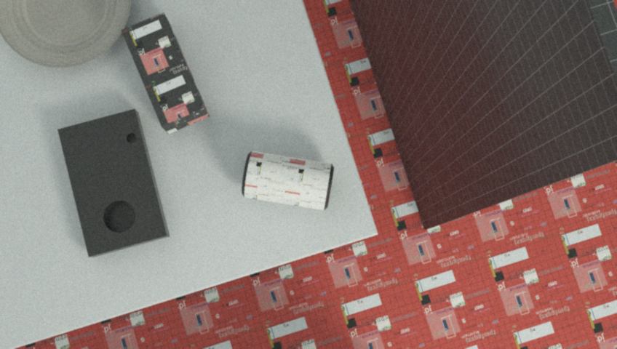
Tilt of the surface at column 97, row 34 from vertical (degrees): 67
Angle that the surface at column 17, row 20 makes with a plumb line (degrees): 63
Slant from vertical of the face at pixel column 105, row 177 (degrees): 90
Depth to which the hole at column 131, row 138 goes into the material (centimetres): 1.1
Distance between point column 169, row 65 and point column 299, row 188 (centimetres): 25.0
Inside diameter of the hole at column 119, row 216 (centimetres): 4.5
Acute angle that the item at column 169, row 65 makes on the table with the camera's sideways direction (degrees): 67
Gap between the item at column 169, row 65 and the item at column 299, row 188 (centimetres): 8.4
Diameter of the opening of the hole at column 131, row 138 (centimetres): 1.4
